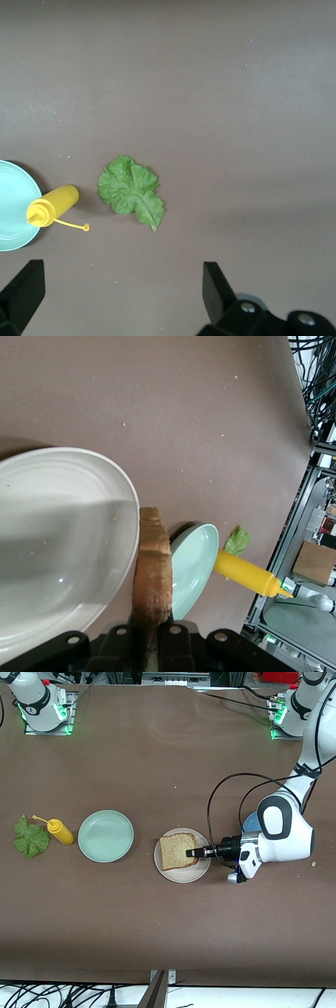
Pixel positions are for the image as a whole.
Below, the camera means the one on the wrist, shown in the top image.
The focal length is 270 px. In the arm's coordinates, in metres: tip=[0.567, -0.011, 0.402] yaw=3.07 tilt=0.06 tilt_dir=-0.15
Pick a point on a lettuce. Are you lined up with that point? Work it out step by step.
Lettuce: at (130, 191)
Where the gripper would land: (147, 177)
Error right in the picture ≈ -0.035 m
Error up in the picture ≈ -0.030 m
Picture right, in the arm's axes = (cos(yaw), sin(yaw)) = (cos(3.07), sin(3.07)) = (-0.997, 0.072)
Picture up, in the arm's axes = (-sin(yaw), cos(yaw)) = (-0.072, -0.997)
Move = error right × picture right + error up × picture up = -0.035 × (-0.997, 0.072) + (-0.030) × (-0.072, -0.997) = (0.037, 0.027) m
New position = tip + move = (0.567, -0.011) + (0.037, 0.027) = (0.604, 0.016) m
Distance to move = √(0.037² + 0.027²) = 0.046 m
Lined up (within 0.02 m)? 0.046 ≥ 0.02, so no
